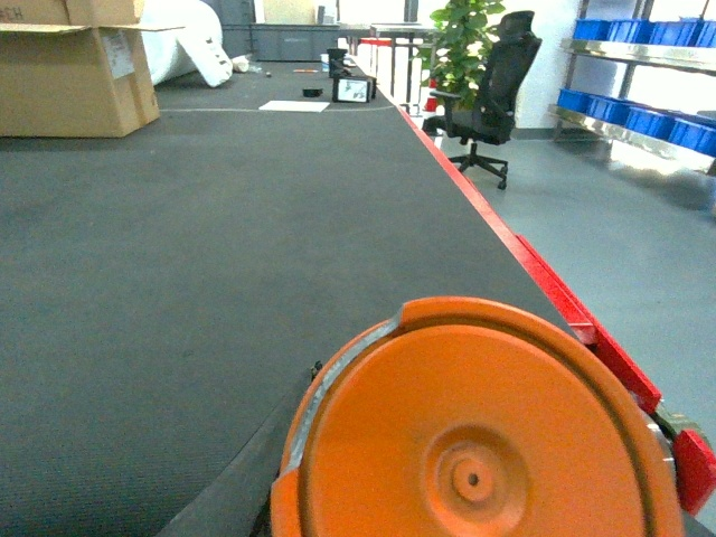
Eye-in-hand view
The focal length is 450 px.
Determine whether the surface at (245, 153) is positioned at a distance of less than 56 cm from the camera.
no
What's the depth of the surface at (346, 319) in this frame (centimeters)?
49.0
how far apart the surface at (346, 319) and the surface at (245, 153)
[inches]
27.0
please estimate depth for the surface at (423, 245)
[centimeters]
65.1
